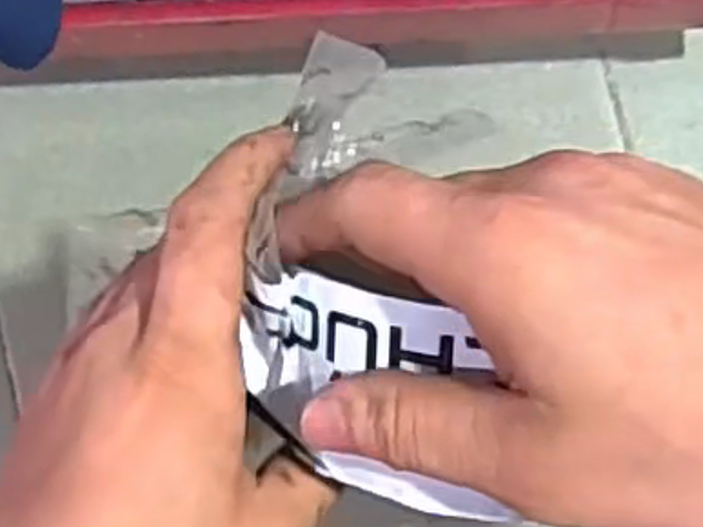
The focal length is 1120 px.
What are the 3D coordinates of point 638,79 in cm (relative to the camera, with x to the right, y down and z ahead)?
(17.6, -11.3, 70.0)

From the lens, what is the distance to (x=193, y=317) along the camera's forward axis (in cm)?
28.2

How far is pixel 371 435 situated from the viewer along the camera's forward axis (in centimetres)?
26.4

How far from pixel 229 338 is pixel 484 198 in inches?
3.10

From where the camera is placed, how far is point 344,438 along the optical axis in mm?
269

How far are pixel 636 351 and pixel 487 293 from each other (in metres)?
0.03

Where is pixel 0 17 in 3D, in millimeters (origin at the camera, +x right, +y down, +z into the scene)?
(-126, -88, 398)

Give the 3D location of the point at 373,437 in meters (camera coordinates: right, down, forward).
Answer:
(0.005, 0.041, 0.264)

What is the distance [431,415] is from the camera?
0.26 meters

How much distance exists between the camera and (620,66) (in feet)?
2.30

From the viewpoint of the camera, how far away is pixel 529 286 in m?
0.23

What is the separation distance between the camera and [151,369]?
0.915 feet

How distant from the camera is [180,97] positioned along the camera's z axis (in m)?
0.70

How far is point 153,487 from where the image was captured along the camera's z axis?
0.27 m

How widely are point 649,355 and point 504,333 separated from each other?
0.097 ft
